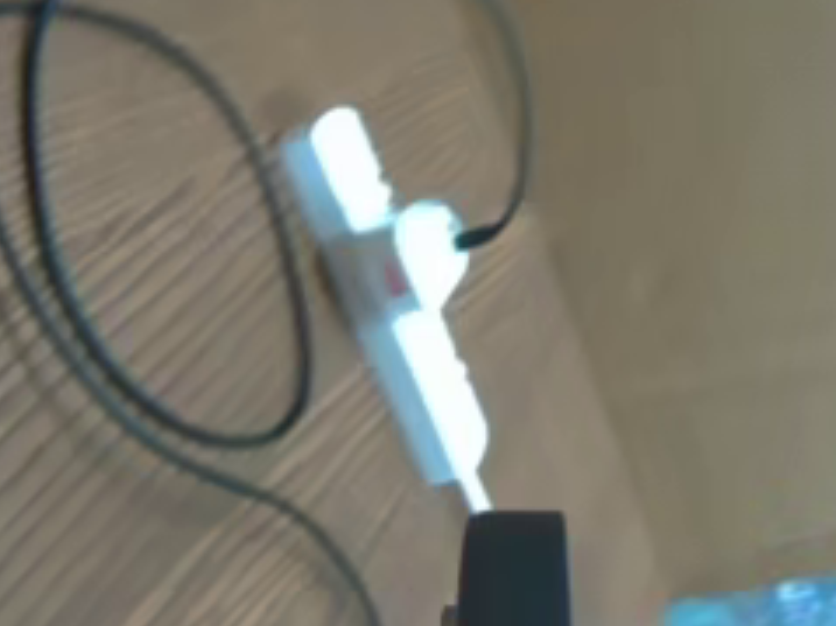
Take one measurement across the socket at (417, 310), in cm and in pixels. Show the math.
Real size ≈ 21.1 cm
Edge pixels: (336, 111), (481, 464)
Size in the image = sqrt((481 - 336)^2 + (464 - 111)^2) = 382 px
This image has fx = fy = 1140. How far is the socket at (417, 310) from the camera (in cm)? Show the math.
Depth = focal length * real size / size in the image = 1140 * 21.1 / 382 = 63.0 cm
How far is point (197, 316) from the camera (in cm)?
47.1
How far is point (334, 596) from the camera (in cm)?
52.3
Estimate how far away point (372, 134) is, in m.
0.683
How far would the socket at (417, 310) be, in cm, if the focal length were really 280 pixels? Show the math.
Depth = focal length * real size / size in the image = 280 * 21.1 / 382 = 15.5 cm
